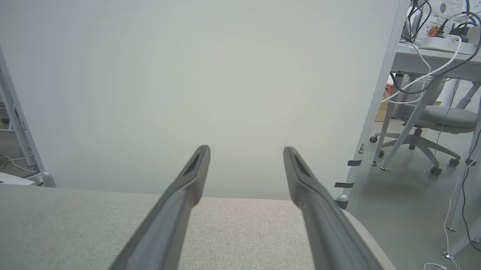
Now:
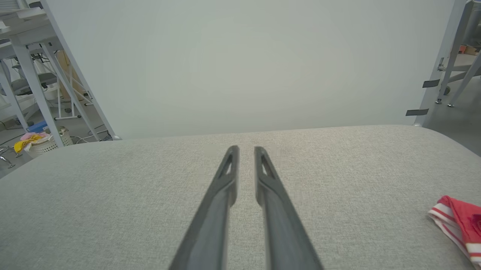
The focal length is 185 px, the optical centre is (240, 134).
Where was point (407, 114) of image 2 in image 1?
[335, 185]
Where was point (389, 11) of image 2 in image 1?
[320, 102]
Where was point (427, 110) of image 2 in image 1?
[352, 184]
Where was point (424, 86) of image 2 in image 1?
[348, 164]
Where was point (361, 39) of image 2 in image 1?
[297, 120]
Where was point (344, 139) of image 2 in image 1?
[265, 222]
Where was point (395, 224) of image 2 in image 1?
out of view
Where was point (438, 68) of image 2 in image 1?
[359, 151]
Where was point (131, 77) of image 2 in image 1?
[73, 116]
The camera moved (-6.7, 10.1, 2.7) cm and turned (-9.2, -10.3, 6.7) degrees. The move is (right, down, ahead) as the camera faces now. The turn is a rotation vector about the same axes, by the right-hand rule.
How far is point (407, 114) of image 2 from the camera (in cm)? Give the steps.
Match in image 1: (335, 185)
Lens distortion: too large to triangulate
Depth by eye ≈ 57.7 cm
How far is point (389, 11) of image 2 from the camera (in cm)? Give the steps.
Match in image 1: (320, 102)
Lens distortion: too large to triangulate
Depth by eye ≈ 45.0 cm
